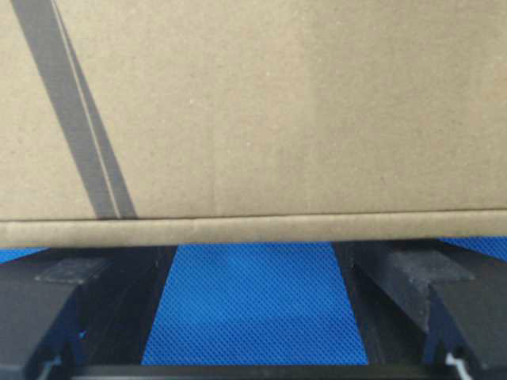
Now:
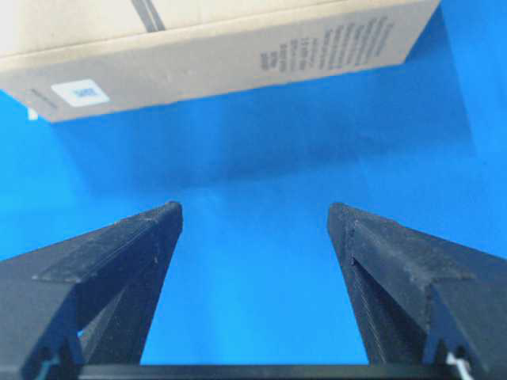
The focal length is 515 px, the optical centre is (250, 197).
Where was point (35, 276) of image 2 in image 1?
on the gripper
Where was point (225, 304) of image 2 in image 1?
out of view
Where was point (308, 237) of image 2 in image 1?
out of view
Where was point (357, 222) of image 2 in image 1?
moved
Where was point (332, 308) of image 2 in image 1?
out of view
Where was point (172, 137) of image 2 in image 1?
hidden
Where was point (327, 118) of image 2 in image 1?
hidden
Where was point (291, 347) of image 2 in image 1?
out of view
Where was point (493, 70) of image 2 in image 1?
out of view
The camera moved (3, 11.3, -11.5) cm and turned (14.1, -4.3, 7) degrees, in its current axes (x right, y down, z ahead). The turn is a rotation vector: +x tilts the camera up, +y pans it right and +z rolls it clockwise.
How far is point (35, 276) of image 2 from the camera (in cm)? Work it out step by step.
Same point in image 1: it moves with the camera, so can't triangulate
Estimated depth ≈ 8.8 cm
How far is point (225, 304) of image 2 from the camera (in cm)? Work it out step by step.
Same point in image 1: out of view, so can't triangulate
Estimated depth ≈ 27.4 cm
